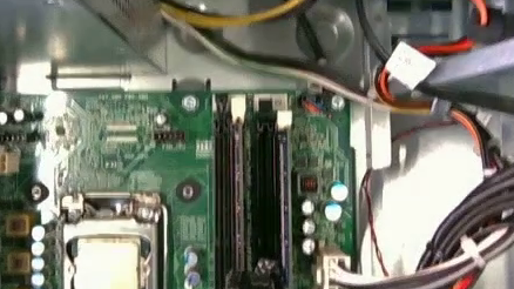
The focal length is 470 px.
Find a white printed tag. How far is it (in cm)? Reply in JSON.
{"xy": [408, 66], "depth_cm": 15.8}
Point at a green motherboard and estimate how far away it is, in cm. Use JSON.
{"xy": [114, 205], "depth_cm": 22.6}
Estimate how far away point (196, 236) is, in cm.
22.7
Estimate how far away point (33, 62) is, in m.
0.20
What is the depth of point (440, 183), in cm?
24.2
